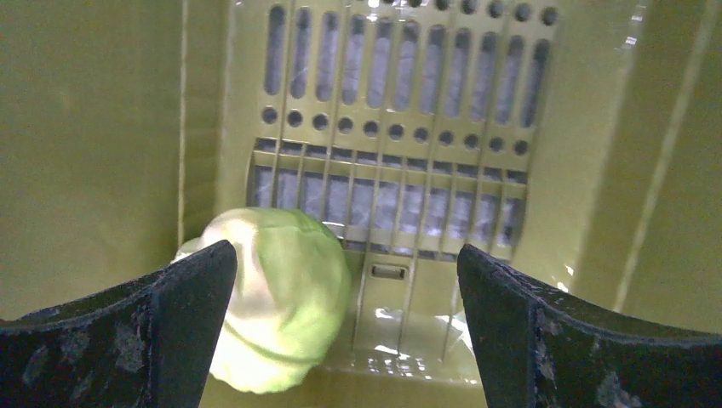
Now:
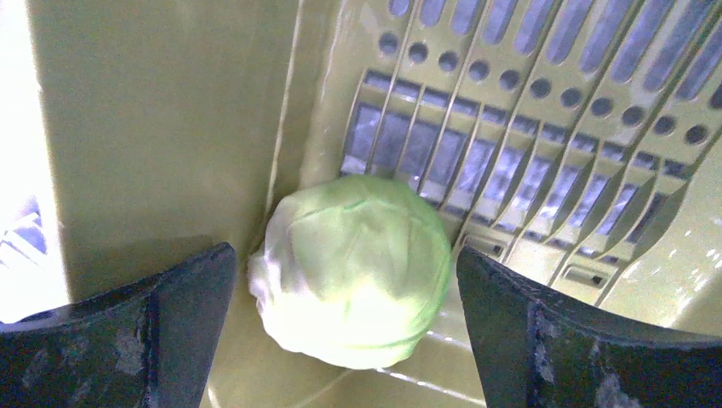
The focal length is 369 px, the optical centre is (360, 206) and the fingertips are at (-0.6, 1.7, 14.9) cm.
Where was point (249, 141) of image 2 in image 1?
[151, 206]
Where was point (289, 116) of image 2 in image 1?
[188, 182]
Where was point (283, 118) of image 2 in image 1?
[181, 183]
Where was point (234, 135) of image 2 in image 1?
[135, 202]
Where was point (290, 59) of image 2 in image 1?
[181, 135]
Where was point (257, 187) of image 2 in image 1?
[166, 243]
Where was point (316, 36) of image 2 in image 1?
[205, 117]
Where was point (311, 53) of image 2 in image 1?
[202, 131]
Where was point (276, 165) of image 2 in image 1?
[182, 224]
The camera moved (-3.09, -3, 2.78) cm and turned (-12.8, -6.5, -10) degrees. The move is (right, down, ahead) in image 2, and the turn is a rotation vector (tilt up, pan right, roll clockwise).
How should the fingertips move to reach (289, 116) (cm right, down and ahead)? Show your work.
Same point in image 1: (188, 182)
Lens distortion: small
Without the rotation = (188, 182) rotated by (12.8, 6.5, 10) degrees = (244, 73)
Shift in x = 244 − 289 = -45 px
Pixels from centre = 244 − 360 = -116 px
Depth = (focal length × move right − pixels from centre × move ahead) / shift = (369 × (-3.09) − (-116) × 2.78) / (-45) = (-1140.21 − (-322.48)) / (-45) = -817.73 / (-45) = 18.2 cm
Right of the camera = (x − centre x) × depth / focal length = (289 − 360) × 18.2 / 369 = -3.5 cm
Down from the camera = (y − centre y) × depth / focal length = (116 − 206) × 18.2 / 369 = -4.4 cm
From the fingertips = (right, down, depth) − fingertips = (-3.5, -4.4, 18.2) − (-0.6, 1.7, 14.9) = (-2.9, -6.1, 3.3) cm
Between the fingers? no
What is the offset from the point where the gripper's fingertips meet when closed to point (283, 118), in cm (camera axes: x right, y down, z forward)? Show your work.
Same point in image 1: (181, 183)
Lens distortion: small
Without the rotation = (181, 183) rotated by (12.8, 6.5, 10) degrees = (237, 73)
Shift in x = 237 − 283 = -46 px
Pixels from centre = 237 − 360 = -123 px
Depth = (focal length × move right − pixels from centre × move ahead) / shift = (369 × (-3.09) − (-123) × 2.78) / (-46) = (-1140.21 − (-341.94)) / (-46) = -798.27 / (-46) = 17.4 cm
Right of the camera = (x − centre x) × depth / focal length = (283 − 360) × 17.4 / 369 = -3.6 cm
Down from the camera = (y − centre y) × depth / focal length = (118 − 206) × 17.4 / 369 = -4.1 cm
From the fingertips = (right, down, depth) − fingertips = (-3.6, -4.1, 17.4) − (-0.6, 1.7, 14.9) = (-3.0, -5.8, 2.5) cm
Between the fingers? no
